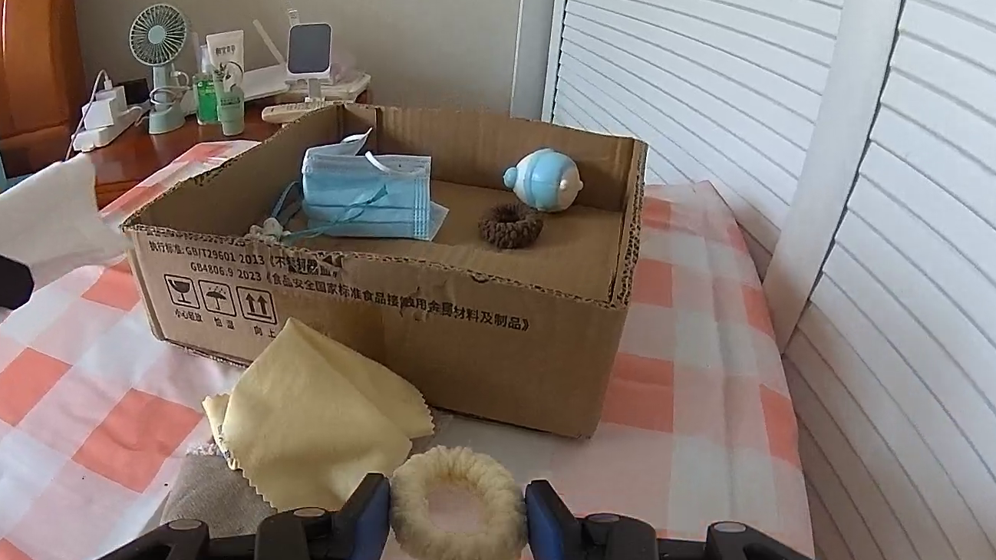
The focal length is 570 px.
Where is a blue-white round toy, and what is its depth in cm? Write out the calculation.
Position in the image: (548, 183)
Edge pixels: (523, 159), (572, 203)
Size in the image = √((572 − 523)² + (203 − 159)²) = 66 px
Real size ≈ 4.8 cm
Distance = focal length × real size ÷ size in the image = 570 × 4.8 ÷ 66 = 41.5 cm
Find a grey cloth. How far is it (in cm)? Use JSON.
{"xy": [216, 495], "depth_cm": 20.6}
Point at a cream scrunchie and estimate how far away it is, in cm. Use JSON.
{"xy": [484, 554], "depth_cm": 12.6}
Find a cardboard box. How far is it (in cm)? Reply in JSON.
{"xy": [501, 335], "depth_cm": 23.1}
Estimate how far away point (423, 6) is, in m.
0.906
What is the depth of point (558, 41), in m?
0.918
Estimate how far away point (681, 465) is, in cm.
24.9
